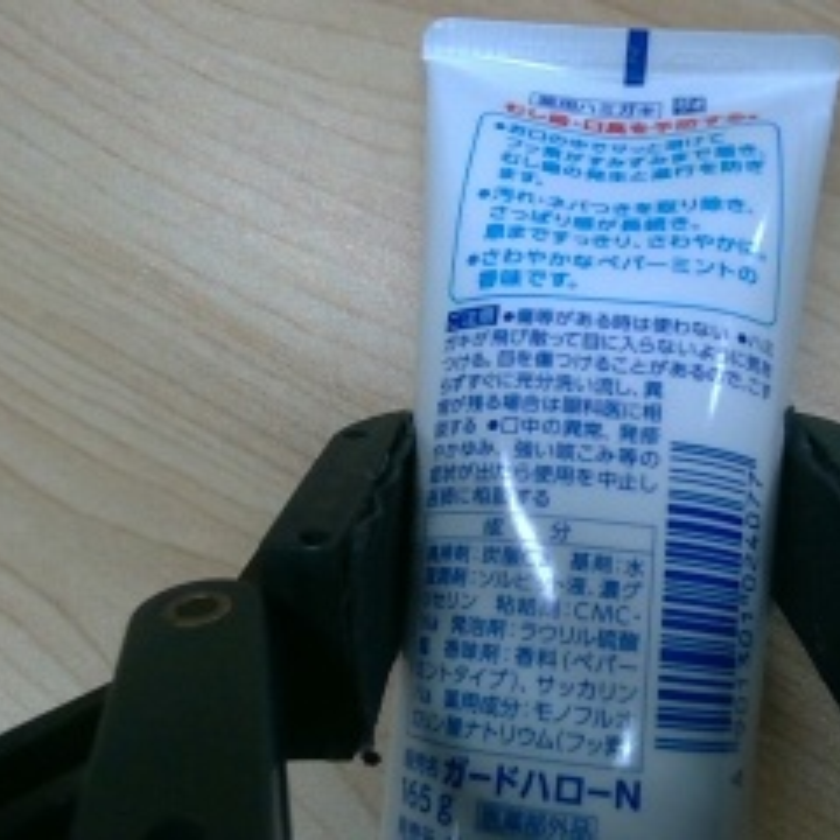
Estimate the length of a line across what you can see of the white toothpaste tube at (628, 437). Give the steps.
True span ~ 3.8 cm
Opposite edges: (418, 426), (778, 446)
Span in the image = sqrt((778 - 418)**2 + (446 - 426)**2) = 361 px
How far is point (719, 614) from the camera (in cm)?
8.2
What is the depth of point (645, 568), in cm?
8.1
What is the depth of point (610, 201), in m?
0.10
